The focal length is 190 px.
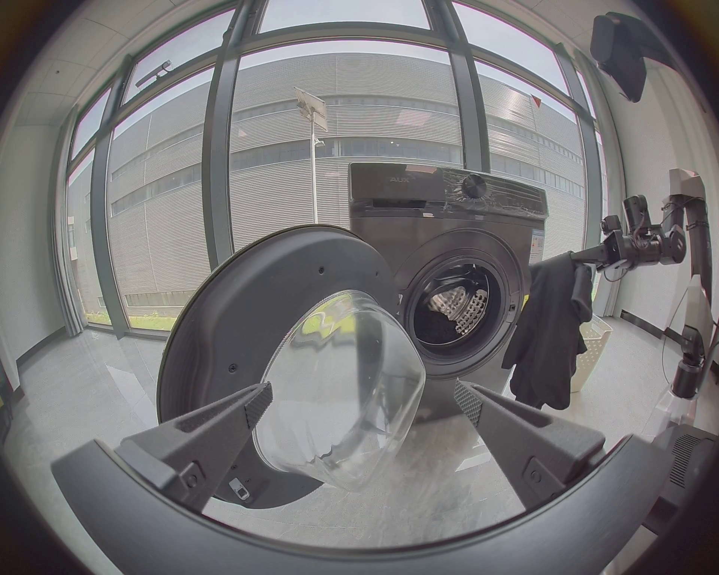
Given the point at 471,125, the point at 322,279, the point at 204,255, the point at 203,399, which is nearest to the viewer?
the point at 203,399

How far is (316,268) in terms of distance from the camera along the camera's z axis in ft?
0.666

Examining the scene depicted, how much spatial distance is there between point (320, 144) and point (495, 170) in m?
1.066

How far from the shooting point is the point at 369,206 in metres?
0.403

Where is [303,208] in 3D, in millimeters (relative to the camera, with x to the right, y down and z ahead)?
(-308, -438, 1020)

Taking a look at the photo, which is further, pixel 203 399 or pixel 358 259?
pixel 358 259

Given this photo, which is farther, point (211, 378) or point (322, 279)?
point (322, 279)

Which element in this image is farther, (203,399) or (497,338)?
(497,338)

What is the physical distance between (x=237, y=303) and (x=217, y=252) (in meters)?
1.034

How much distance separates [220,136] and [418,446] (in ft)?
5.658

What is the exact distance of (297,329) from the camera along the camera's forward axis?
0.631ft

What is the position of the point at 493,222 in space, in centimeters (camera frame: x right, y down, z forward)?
(34.3, -16.6, 42.2)

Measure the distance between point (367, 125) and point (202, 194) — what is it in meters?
0.984

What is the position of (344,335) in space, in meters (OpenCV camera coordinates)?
(-0.018, 0.061, 0.237)

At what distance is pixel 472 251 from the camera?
0.452 meters

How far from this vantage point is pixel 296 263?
0.181m

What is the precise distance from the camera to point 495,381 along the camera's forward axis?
59.4 centimetres

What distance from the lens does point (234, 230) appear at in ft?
3.353

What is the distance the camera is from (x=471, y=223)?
422 millimetres

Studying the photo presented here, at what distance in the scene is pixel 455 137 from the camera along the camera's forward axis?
0.908m

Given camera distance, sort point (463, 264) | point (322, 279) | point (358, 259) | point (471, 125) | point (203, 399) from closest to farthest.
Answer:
point (203, 399), point (322, 279), point (358, 259), point (463, 264), point (471, 125)

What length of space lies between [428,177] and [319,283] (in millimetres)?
364

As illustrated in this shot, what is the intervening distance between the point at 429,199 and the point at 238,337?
1.415 ft
